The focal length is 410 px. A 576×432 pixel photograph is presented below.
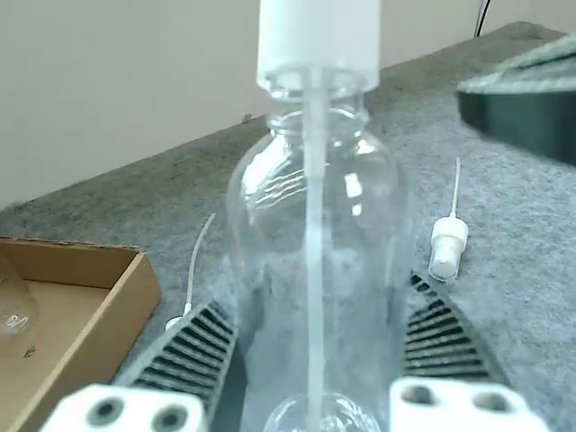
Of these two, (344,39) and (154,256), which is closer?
(344,39)

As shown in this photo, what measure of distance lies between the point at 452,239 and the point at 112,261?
229mm

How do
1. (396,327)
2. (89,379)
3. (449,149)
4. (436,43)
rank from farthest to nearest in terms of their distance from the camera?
(436,43)
(449,149)
(89,379)
(396,327)

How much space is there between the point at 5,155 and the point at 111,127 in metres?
0.099

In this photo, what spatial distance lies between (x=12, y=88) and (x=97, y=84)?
0.072m

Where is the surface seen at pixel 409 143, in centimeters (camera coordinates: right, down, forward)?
(12.3, -7.1, 41.1)

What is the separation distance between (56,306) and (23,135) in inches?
7.48

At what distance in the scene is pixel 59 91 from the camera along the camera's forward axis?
38.6 centimetres

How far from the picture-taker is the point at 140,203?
15.68 inches

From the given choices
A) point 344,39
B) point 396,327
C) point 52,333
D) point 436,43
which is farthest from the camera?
point 436,43

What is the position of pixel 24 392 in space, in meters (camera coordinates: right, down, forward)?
(-0.158, 0.107, 0.243)

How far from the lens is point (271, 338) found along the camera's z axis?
10.4 centimetres

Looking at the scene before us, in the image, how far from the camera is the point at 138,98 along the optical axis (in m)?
0.425

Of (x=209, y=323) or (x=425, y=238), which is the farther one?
(x=425, y=238)

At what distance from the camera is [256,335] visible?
0.345ft

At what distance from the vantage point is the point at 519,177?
337 mm

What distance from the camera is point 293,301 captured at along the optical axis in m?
0.100

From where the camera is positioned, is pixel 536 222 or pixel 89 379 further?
pixel 536 222

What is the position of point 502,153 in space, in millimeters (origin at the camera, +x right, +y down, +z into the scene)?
(194, -55, 369)

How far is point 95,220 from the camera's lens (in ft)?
1.269

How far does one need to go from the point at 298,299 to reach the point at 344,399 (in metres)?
0.028

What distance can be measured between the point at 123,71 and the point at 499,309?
1.268ft

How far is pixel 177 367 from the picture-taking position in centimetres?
9.2
